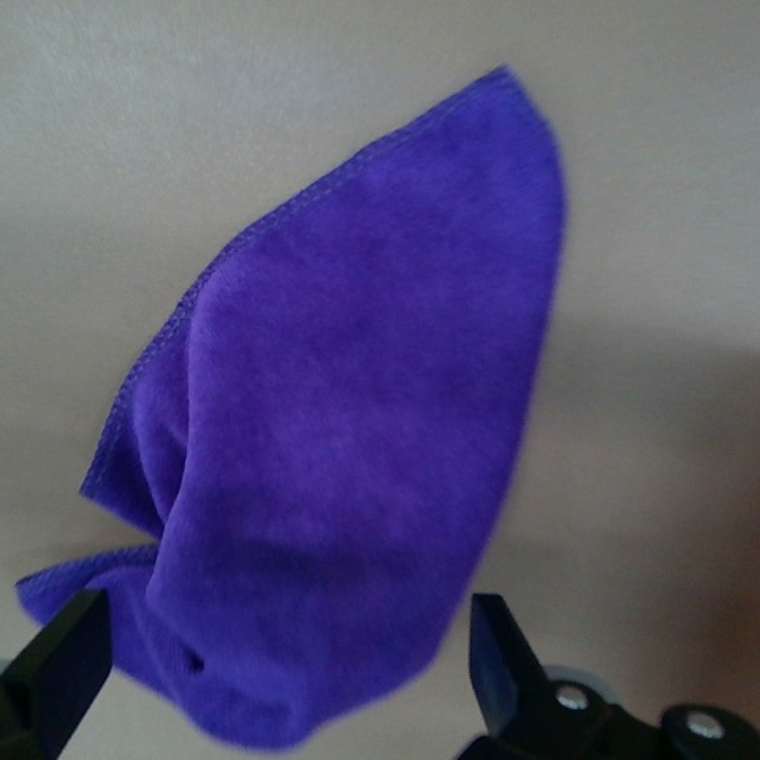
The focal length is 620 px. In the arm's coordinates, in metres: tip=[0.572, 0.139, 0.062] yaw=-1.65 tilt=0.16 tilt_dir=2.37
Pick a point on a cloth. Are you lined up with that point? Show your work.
Cloth: pixel (350, 475)
Going straight down, the gripper lands at: (312, 542)
Error right in the image ≈ 0.012 m
Error up in the image ≈ 0.019 m
Image right, in the arm's axes = (cos(yaw), sin(yaw)) = (cos(-1.65), sin(-1.65)) = (-0.079, -0.997)
Image up, in the arm's axes = (-sin(yaw), cos(yaw)) = (0.997, -0.079)
Move = error right * image right + error up * image up = 0.012 * (-0.079, -0.997) + 0.019 * (0.997, -0.079) = (0.018, -0.013) m
Goal = tip + move = (0.572, 0.139) + (0.018, -0.013) = (0.590, 0.126) m
Distance to move = sqrt(0.018^2 + (-0.013)^2) = 0.022 m
Lined up (within 0.02 m)? 0.022 >= 0.02, so no
